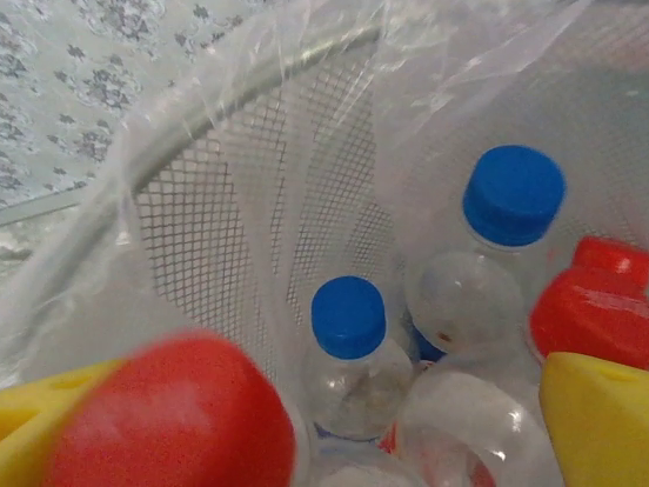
Question: If one arm comes in from the left edge of the photo and another from the right, which arm is nearer to the blue-capped bottle at column 516, row 204, left or right?
Answer: right

Question: Is the blue-capped bottle at column 516, row 204 farther from the right or left edge of the photo?
Answer: left

